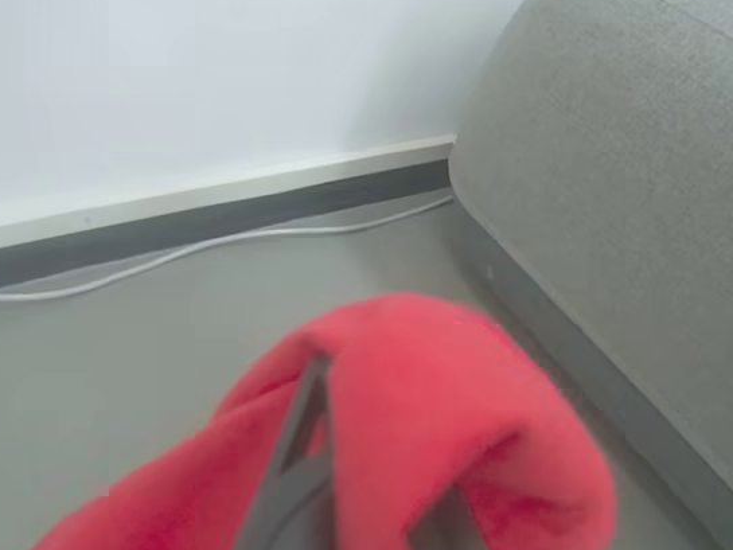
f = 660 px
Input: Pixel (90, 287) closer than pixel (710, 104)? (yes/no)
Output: No.
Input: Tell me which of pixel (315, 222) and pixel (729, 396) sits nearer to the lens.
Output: pixel (729, 396)
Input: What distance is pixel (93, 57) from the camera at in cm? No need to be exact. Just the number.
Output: 51
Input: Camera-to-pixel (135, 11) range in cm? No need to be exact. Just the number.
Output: 50
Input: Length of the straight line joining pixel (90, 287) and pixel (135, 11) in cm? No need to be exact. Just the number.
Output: 24
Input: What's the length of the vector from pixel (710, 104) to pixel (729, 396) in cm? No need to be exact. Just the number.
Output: 18
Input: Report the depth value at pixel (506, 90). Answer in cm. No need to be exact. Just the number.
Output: 53
